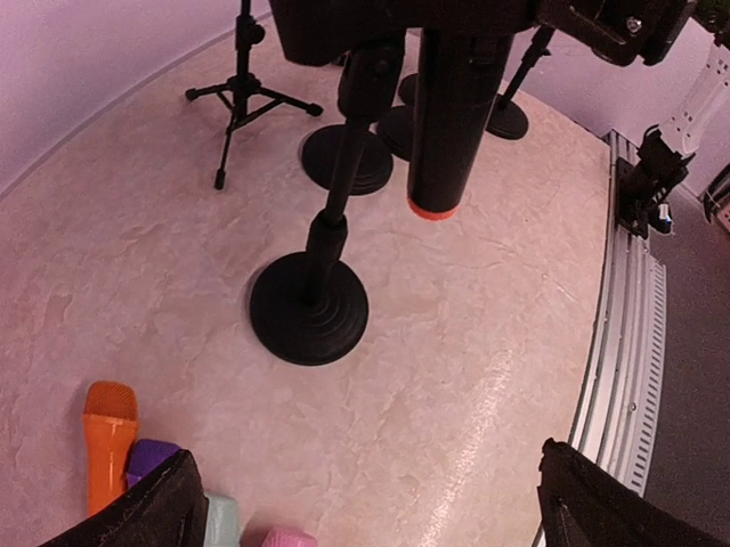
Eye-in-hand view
**Question:** Does a forward translation of 7 inches leave the gripper's fingertips short of the point level with the black round-foot stand at pixel 313,335?
**Answer:** yep

**Question:** To align with the stationary gripper, must the black round-foot stand at pixel 313,335 move right?
**Answer:** yep

**Question:** In the picture, would the black round-foot stand at pixel 313,335 be moved right or left to get to the microphone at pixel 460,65?
**Answer:** right

**Question:** Relative to the camera, is the black round-foot stand at pixel 313,335 closer or farther than the microphone?
**Answer:** farther

**Question:** I need the gripper to get closer to the microphone. In the image, should it go down or up?
**Answer:** up

